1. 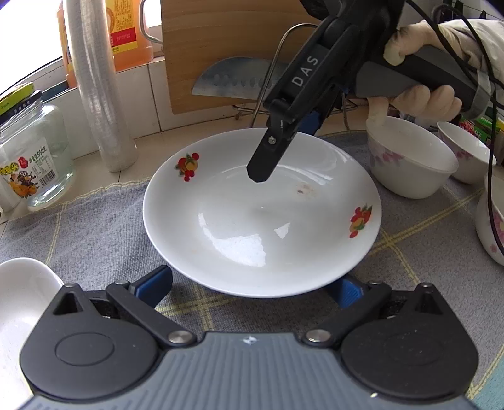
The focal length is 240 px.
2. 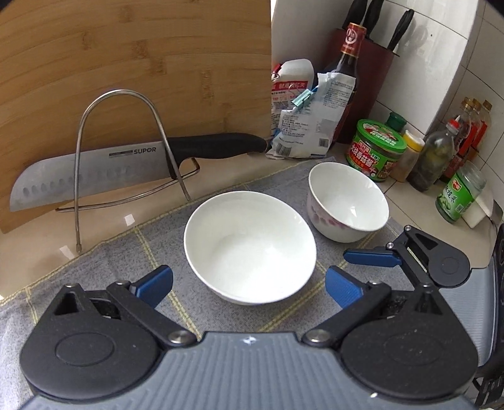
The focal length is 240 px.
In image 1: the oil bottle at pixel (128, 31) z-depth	22 centimetres
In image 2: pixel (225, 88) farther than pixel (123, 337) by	19 centimetres
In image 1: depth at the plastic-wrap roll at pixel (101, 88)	19 centimetres
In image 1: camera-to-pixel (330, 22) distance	10 centimetres
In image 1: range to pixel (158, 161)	27 centimetres
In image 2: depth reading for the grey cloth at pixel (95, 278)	19 centimetres
